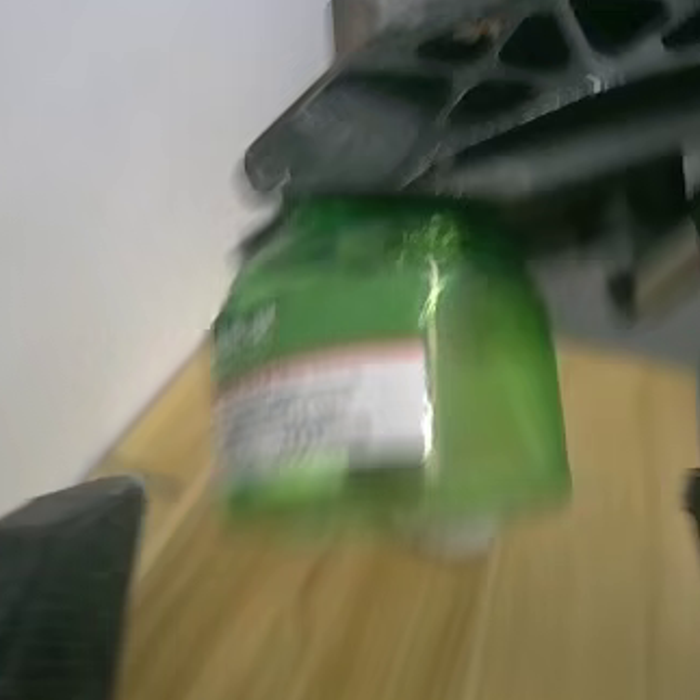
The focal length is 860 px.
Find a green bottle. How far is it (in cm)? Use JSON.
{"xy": [384, 356], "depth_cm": 9.0}
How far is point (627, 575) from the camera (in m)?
0.383
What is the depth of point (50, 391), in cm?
36.6
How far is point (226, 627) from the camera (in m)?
0.340
